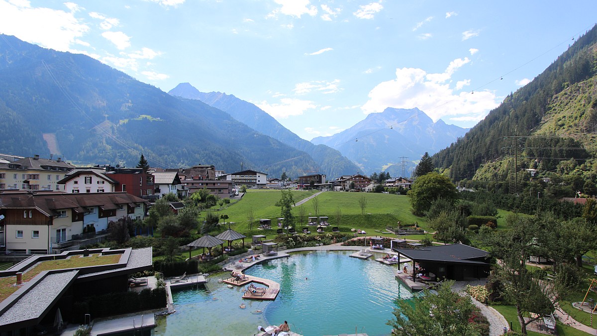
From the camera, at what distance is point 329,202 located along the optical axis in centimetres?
6775

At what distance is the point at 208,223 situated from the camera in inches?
1719

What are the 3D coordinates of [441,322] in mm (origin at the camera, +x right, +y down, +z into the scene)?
(5196, 5603, 11305)

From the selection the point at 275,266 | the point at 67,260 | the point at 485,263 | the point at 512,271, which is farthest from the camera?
the point at 275,266

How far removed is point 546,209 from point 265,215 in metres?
51.0

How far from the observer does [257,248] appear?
37406mm

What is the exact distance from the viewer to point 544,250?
77.9 ft

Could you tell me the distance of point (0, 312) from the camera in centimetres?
1249

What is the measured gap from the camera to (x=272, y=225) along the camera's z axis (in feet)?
165

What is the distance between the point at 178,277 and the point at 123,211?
866 inches

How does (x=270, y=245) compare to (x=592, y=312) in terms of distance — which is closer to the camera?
(x=592, y=312)

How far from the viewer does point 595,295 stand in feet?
71.9

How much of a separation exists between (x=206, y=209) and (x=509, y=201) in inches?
2611

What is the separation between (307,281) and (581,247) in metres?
22.2

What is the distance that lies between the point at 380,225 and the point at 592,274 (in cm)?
2817

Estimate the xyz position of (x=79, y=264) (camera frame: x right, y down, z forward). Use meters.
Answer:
(-14.85, 6.51, 21.09)

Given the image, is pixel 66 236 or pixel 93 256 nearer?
pixel 93 256

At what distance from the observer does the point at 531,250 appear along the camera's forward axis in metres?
24.4

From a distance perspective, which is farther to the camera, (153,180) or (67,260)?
(153,180)

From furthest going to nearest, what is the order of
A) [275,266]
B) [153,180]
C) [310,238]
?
1. [153,180]
2. [310,238]
3. [275,266]

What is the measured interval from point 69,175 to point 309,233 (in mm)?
38854

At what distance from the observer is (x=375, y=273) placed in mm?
29453

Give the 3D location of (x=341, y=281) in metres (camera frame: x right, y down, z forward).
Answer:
(3.73, 9.84, 27.00)
